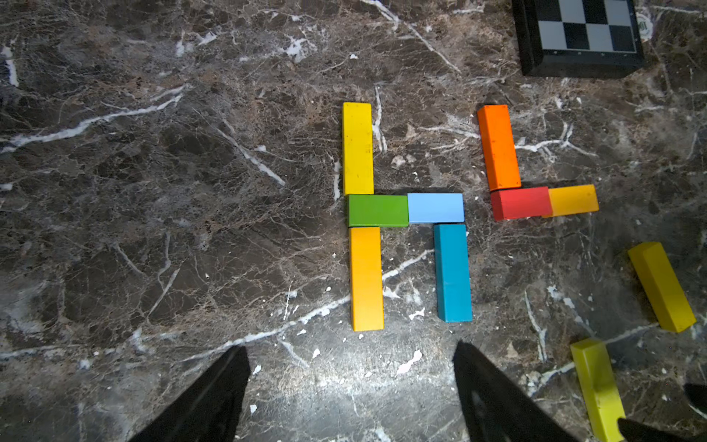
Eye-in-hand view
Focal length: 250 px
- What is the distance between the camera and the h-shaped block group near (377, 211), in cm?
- 24.6 cm
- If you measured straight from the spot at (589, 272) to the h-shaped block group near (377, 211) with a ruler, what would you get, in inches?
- 10.3 in
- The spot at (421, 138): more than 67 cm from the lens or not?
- no
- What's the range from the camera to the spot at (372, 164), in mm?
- 252 mm
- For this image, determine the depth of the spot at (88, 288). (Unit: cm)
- 21.9 cm
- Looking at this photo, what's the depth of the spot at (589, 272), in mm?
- 286 mm
